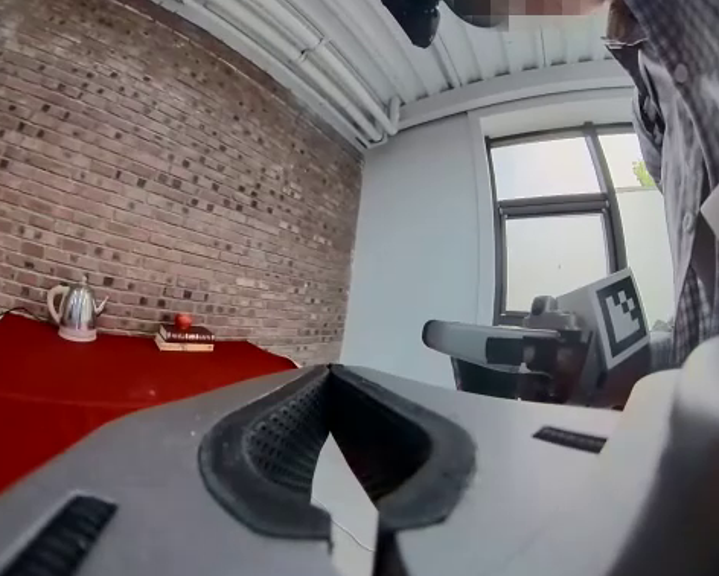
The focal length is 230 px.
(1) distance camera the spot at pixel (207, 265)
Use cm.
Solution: Approximately 102 cm
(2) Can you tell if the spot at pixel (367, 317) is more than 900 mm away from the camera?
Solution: Yes
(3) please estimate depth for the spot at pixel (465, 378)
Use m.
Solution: Approximately 0.18 m
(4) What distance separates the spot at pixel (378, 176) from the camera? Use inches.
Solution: Approximately 79 in
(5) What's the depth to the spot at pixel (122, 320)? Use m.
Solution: Approximately 0.70 m
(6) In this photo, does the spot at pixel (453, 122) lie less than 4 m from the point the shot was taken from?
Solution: Yes
